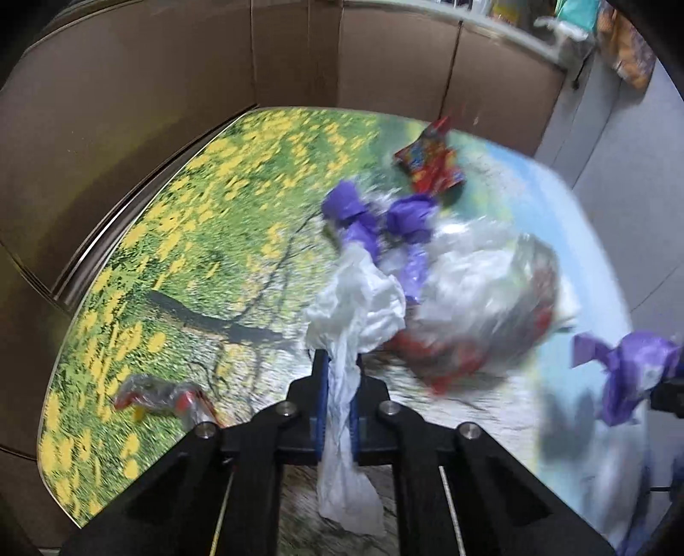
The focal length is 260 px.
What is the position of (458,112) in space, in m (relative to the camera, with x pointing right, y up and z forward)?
(0.487, 0.709, 0.808)

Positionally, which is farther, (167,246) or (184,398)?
(167,246)

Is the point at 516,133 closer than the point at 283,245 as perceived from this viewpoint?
No

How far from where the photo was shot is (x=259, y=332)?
154 millimetres

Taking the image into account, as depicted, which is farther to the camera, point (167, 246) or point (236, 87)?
point (236, 87)

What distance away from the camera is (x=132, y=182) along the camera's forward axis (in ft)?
0.897

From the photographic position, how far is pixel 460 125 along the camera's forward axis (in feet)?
2.804

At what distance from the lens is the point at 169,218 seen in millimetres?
210

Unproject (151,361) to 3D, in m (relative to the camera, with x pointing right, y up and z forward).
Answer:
(-0.123, -0.048, 0.136)

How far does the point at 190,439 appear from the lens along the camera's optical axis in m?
0.058

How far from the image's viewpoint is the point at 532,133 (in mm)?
726

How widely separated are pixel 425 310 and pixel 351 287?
0.122 feet

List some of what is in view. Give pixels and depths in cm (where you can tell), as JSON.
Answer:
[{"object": "small clear-and-red wrapper", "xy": [162, 393]}, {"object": "crumpled white plastic sheet", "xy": [359, 308], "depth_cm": 11.1}]

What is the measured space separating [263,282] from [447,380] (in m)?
0.135

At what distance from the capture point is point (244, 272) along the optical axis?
0.584 feet

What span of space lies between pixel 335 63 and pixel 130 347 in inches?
44.21

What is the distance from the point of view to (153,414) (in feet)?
0.385

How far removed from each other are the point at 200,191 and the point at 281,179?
0.289 feet
